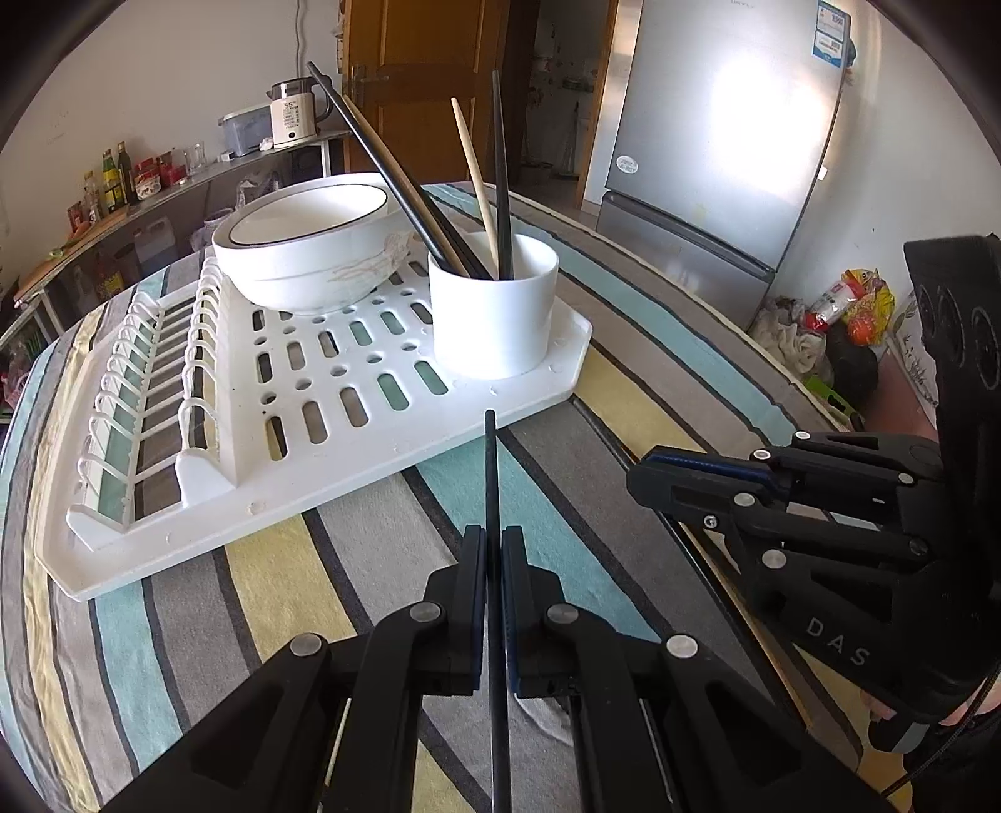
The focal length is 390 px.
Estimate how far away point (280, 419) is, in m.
0.18
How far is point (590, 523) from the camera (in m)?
0.17
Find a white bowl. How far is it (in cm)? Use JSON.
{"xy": [306, 249], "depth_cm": 17.5}
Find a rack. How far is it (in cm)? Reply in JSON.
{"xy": [351, 401], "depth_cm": 19.8}
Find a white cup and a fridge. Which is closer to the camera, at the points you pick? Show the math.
White cup: at (495, 307), depth ≈ 17.3 cm
Fridge: at (719, 144), depth ≈ 54.9 cm
Depths: 17.3 < 54.9
Closer to the camera: white cup
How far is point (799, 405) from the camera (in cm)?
25.0
